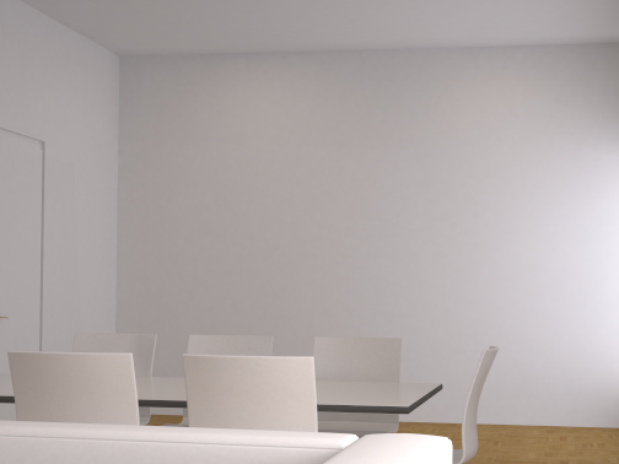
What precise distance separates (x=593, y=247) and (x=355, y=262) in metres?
2.21

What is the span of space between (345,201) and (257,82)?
4.74ft

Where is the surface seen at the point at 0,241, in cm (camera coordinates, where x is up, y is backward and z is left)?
(-8, -858, 237)

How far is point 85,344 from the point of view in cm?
611

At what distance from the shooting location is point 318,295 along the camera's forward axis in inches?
407

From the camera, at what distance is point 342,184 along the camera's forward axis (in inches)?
407

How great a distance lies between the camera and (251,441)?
2101 millimetres

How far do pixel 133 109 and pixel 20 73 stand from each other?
1982 millimetres

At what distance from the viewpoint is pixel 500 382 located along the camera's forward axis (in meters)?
9.88

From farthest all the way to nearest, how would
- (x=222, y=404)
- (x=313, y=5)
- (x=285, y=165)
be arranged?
1. (x=285, y=165)
2. (x=313, y=5)
3. (x=222, y=404)

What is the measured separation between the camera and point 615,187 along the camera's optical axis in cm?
977

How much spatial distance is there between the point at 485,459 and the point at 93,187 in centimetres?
468

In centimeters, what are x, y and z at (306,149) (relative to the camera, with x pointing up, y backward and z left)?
(79, -1045, 2)

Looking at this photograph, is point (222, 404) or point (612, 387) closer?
point (222, 404)

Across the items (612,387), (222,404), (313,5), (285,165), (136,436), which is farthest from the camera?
(285,165)

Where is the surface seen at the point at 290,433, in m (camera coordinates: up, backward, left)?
(-0.40, -2.15, 0.04)

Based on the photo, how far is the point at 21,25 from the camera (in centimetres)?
901

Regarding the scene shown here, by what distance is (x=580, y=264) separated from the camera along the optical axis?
9791mm

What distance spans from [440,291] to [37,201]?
366 centimetres

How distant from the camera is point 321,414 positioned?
18.8 feet

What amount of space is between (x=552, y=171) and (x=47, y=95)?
4.49 m

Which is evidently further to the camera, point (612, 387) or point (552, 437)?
point (612, 387)

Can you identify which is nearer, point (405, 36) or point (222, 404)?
point (222, 404)
